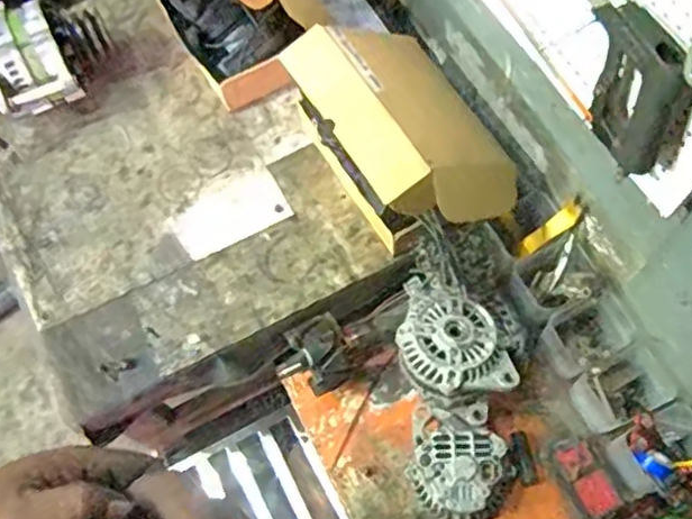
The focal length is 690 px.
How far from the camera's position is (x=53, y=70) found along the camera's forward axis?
1038 millimetres

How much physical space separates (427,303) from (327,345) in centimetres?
14.8

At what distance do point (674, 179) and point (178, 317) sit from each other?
669 mm

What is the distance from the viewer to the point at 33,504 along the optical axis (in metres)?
0.335

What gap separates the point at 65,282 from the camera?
101.8cm

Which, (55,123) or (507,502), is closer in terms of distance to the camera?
(507,502)

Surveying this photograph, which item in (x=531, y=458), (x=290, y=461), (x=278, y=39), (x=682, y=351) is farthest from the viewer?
(x=290, y=461)

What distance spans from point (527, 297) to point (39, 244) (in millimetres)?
724

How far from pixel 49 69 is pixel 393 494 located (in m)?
0.788

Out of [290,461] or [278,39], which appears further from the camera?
[290,461]

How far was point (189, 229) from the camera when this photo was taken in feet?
3.451

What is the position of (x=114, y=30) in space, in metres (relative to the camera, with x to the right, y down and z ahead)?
(-0.382, -0.376, 1.181)

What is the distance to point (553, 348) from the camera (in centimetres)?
99.2

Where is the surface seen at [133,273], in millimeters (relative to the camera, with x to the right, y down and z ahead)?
(-312, 22, 1030)

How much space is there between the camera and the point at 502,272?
1.014 m

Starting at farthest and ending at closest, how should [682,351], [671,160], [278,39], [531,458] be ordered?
[278,39], [531,458], [682,351], [671,160]

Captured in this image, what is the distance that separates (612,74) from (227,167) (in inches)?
23.93

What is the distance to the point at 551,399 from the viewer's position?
985mm

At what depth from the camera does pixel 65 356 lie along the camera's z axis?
96.0 centimetres

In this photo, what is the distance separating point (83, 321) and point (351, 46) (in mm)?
538

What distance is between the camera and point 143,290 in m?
1.022

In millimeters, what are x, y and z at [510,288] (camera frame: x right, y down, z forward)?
(245, 44, 1014)

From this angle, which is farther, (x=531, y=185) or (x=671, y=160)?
(x=531, y=185)
